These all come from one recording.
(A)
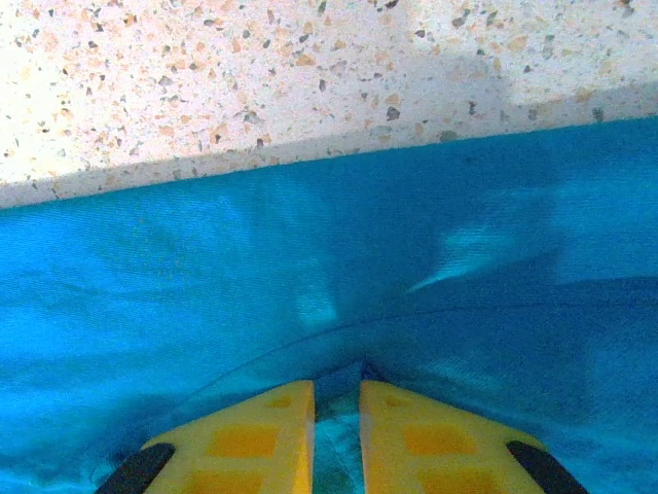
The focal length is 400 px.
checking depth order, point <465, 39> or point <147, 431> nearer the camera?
point <465, 39>
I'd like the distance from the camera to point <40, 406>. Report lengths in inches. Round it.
5 in
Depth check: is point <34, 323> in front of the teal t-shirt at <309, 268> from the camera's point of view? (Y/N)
N
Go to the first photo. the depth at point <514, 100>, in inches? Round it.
4 in
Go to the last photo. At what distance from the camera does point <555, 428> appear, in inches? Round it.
3 in
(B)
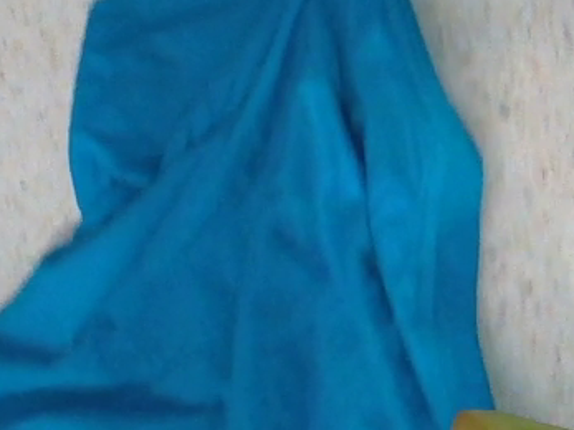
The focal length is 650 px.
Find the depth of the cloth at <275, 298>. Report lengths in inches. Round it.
11 in
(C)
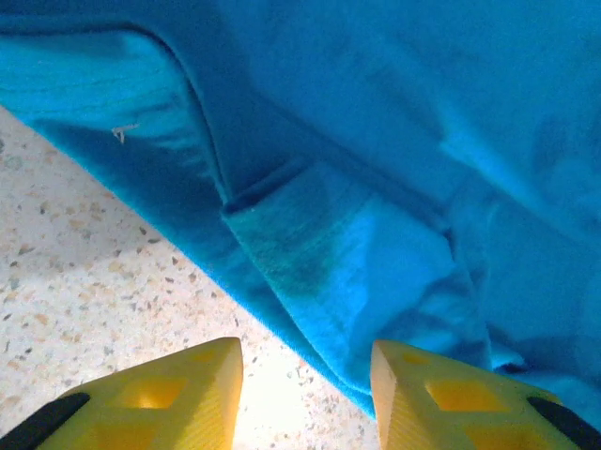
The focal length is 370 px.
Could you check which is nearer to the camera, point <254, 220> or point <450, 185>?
point <254, 220>
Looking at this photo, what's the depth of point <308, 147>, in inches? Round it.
5 in
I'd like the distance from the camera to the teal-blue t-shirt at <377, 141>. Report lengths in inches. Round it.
5 in
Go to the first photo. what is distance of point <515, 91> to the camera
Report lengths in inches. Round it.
4 in
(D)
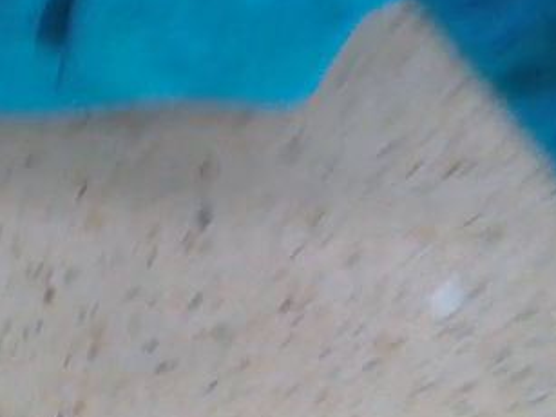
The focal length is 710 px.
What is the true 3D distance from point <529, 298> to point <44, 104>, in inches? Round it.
5 in
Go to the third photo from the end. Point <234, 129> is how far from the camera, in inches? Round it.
12 in
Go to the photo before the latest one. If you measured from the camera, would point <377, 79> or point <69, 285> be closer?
point <69, 285>
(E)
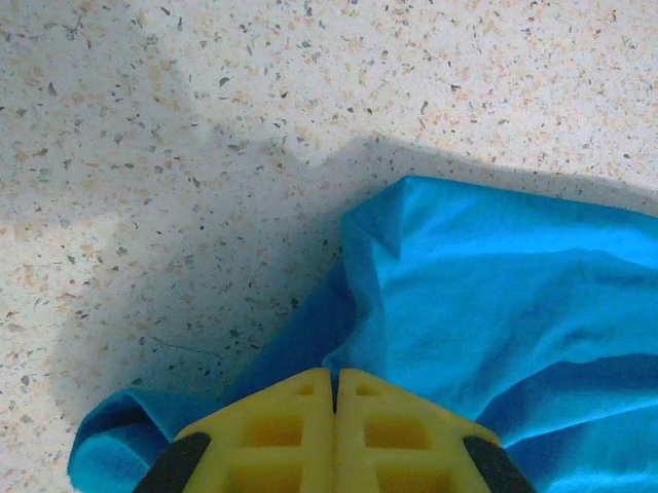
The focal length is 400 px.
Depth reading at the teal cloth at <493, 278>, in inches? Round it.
7 in
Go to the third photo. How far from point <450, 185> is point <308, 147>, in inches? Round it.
3 in
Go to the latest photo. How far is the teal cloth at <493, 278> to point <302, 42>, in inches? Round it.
5 in
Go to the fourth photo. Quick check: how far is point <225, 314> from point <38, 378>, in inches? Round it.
2 in
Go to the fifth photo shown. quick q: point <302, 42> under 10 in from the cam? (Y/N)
Y
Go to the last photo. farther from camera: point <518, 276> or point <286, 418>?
point <518, 276>
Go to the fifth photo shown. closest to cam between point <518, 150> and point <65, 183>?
point <65, 183>
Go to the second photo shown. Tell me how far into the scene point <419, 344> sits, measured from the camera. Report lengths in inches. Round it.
11 in
